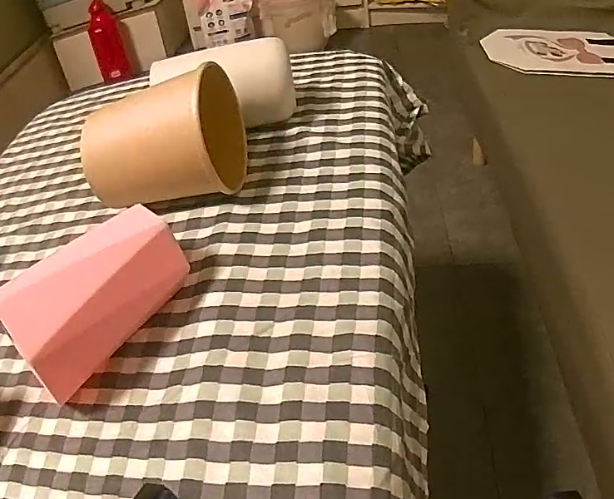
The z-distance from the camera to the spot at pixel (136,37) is 185 cm.
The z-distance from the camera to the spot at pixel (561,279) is 54 cm.
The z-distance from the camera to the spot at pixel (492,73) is 87 cm.
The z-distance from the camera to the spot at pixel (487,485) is 66 cm.
